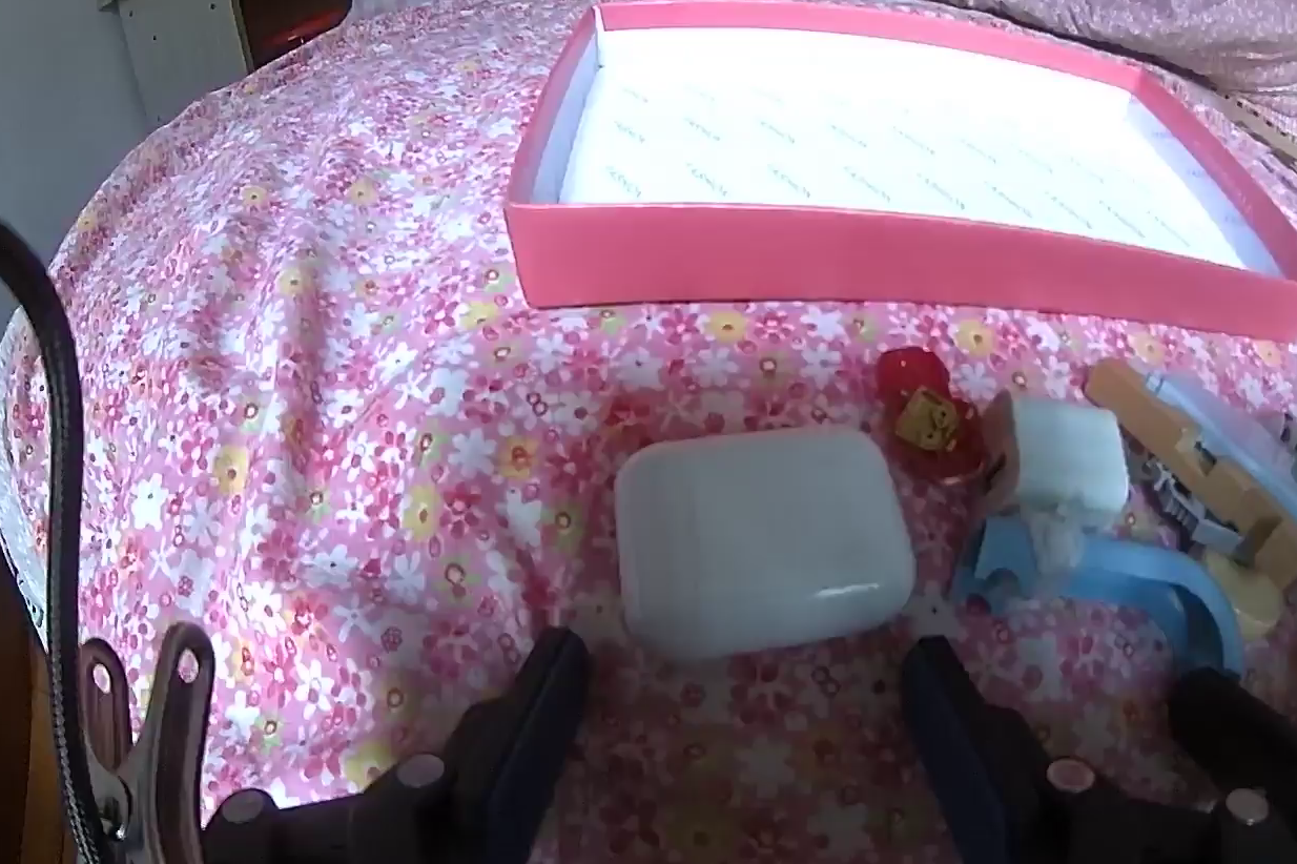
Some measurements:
Input: Which of the white charger block at (x=758, y=538) and the red-rimmed box at (x=577, y=253) is the camera farther from?
Output: red-rimmed box
Input: Measure the width of the white charger block at (x=758, y=538) from the image. Use centimeters. Digits only.
Output: 5.3
Input: What distance separates the pink quilt at (x=349, y=457) from the camera? Use centimeters. Digits only.
Output: 13.8
